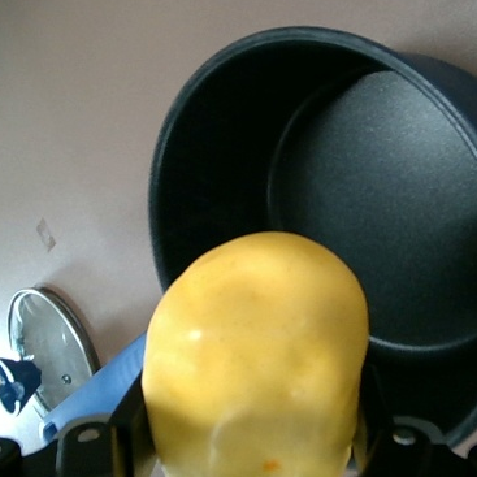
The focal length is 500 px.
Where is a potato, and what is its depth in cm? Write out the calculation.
Pixel: (257, 371)
Opposite edges: (142, 374), (360, 374)
Apparent size = 360 - 142 = 218 px
Physical size: about 5.7 cm
Distance = focal length * physical size / apparent size = 500 * 5.7 / 218 = 13.1 cm
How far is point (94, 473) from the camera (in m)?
0.100
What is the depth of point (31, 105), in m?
0.471
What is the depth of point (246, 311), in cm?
12.6
